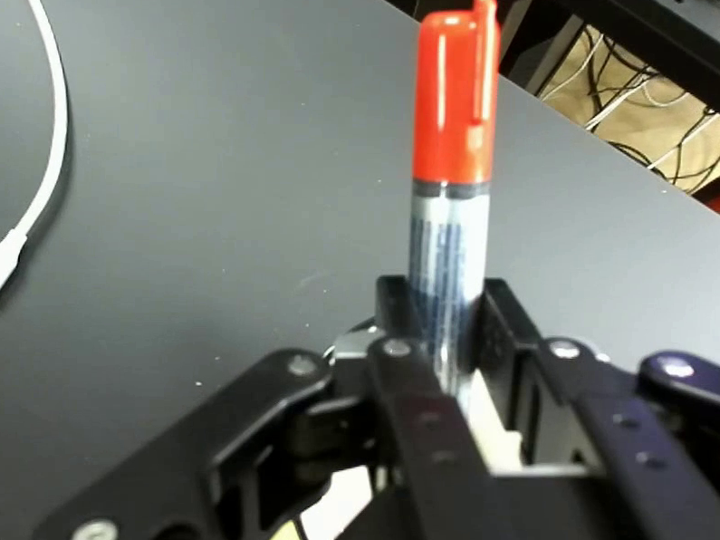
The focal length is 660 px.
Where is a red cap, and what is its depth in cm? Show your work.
Location: (457, 60)
Edges: (451, 182), (461, 11)
Apparent size = √((461 − 451)² + (182 − 11)²) = 171 px
True size ≈ 3.6 cm
Depth = focal length × true size / apparent size = 660 × 3.6 / 171 = 13.9 cm
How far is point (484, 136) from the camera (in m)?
0.15
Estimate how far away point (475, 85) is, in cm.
14.3
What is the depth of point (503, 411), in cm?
14.7
